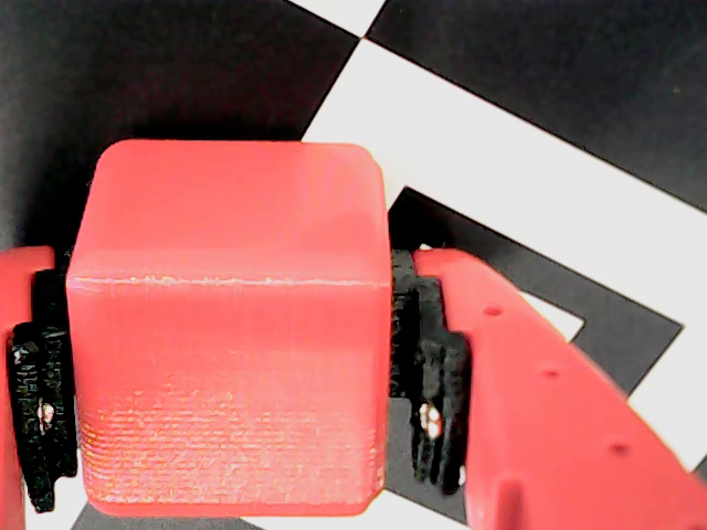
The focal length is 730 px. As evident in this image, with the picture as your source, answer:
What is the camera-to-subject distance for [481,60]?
71mm

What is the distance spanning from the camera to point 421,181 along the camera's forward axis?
0.249 feet

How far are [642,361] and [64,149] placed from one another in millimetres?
69

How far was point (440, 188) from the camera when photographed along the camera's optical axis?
76 millimetres

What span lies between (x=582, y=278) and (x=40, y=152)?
0.060 metres

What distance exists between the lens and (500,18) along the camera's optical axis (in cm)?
6.9

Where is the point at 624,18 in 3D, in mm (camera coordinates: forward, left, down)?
(69, -24, -24)

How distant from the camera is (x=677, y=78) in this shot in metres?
0.072

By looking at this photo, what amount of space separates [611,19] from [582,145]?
13 millimetres

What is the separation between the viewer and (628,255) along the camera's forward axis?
79 millimetres

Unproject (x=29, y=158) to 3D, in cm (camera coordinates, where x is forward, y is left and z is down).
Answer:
(7.5, 3.7, -1.1)

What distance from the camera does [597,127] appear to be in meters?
0.074

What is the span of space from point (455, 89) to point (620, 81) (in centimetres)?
1.7

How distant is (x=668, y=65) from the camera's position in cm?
7.1

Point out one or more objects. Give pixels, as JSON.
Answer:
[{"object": "small matte red plastic cube", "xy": [227, 332]}]
